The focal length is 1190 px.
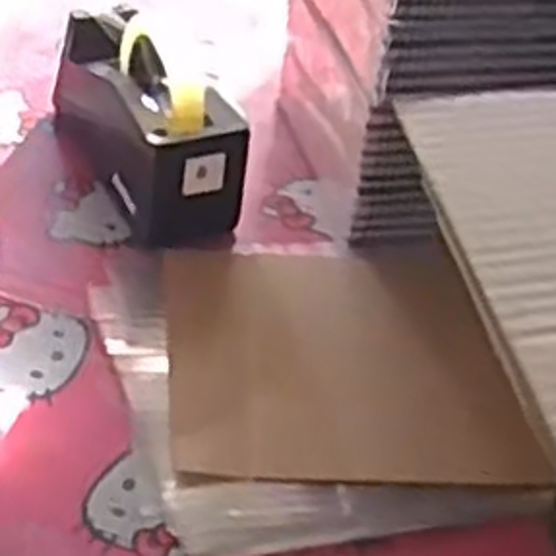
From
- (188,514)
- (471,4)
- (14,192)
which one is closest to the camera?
(188,514)

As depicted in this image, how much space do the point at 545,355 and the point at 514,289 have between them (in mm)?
34

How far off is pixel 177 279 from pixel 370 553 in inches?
9.60

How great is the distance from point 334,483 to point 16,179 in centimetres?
36.0

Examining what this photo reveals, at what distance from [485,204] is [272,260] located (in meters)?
0.403

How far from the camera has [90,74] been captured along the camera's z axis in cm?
90.8

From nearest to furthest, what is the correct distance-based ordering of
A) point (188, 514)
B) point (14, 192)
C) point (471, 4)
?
point (188, 514)
point (471, 4)
point (14, 192)

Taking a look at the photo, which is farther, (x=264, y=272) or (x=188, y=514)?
(x=264, y=272)

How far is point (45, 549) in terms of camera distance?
64.0 centimetres

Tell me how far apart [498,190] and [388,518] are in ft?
0.927

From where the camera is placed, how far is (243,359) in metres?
0.758

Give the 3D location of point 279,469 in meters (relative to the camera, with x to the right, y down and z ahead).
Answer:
(0.000, 0.109, 0.696)

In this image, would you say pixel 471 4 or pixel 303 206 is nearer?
pixel 471 4

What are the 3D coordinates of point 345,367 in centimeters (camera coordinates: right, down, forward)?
(4.1, 5.5, 75.5)

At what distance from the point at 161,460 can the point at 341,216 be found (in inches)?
11.08

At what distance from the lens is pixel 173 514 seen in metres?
0.670

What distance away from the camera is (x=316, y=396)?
738 mm

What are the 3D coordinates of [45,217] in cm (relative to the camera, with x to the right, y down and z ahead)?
(-17.0, -4.4, 86.1)

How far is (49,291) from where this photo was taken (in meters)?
0.800

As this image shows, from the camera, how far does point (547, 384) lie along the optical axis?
1.222 feet

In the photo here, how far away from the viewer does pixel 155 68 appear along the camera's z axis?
0.838 meters

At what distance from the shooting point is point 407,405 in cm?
73.0
